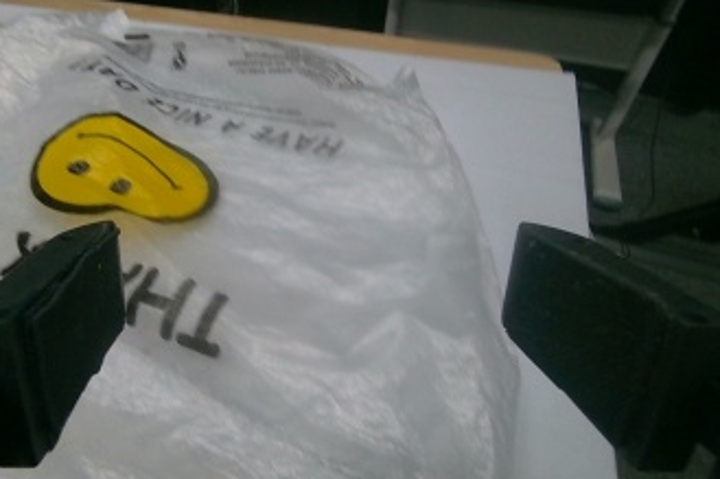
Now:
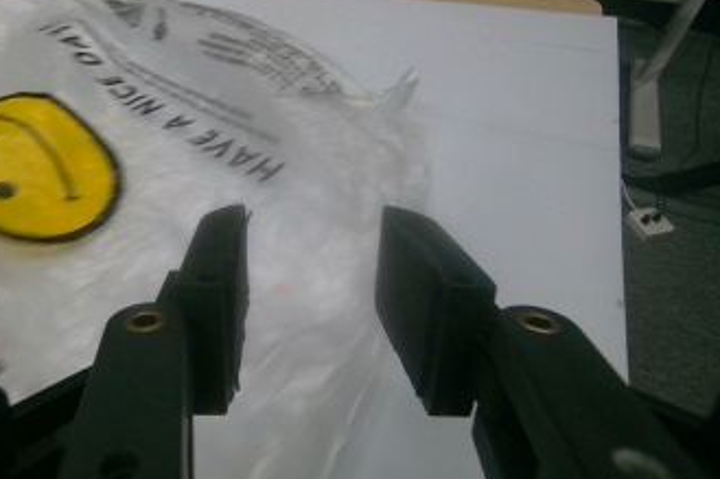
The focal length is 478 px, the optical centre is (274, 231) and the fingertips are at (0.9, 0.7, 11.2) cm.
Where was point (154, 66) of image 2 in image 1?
[184, 89]
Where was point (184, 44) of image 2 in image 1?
[210, 68]
